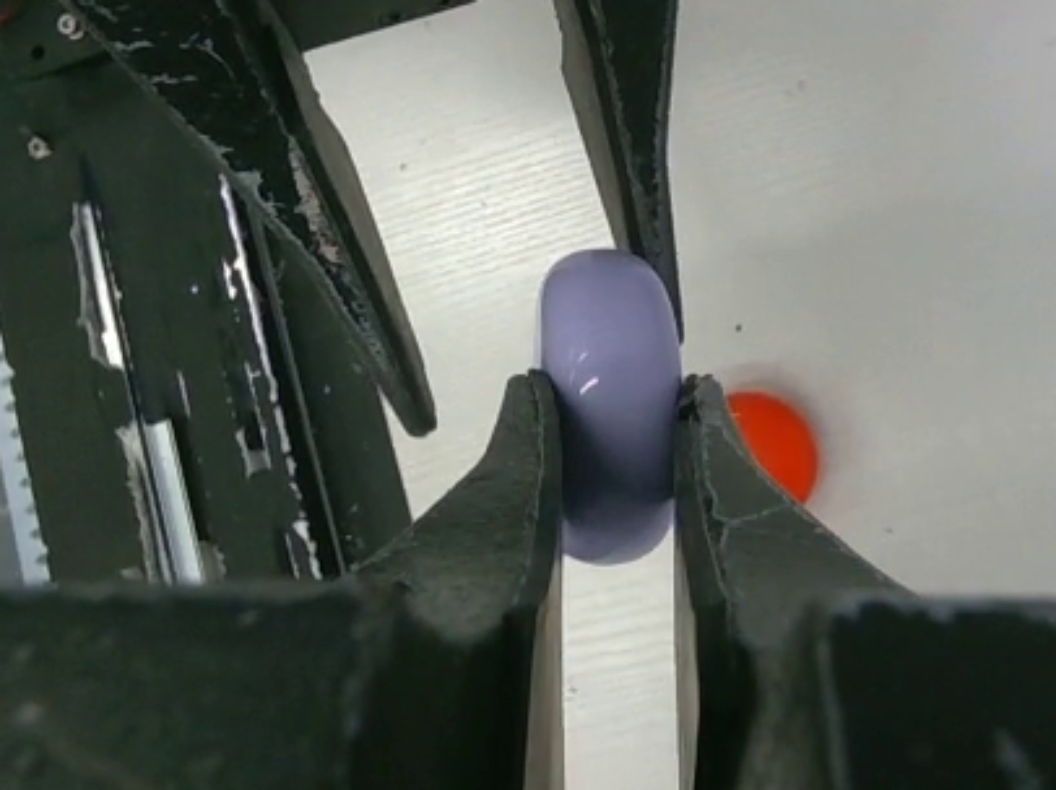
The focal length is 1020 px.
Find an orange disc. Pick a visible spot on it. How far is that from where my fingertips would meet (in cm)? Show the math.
Where the fingertips would meet: pixel (629, 399), depth: about 14.9 cm
Orange disc: pixel (778, 435), depth: about 35.2 cm
Ahead = object depth - fingertip depth = 35.2 - 14.9 = 20.3 cm
Right of the fingertips: about 4.9 cm
Down from the fingertips: about 3.6 cm
Distance = sqrt(ahead^2 + right^2 + down^2) = sqrt(20.3^2 + 4.9^2 + 3.6^2) = 21.2 cm
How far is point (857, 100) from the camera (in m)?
0.376
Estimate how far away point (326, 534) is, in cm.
39.9
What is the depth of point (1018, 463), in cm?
35.5
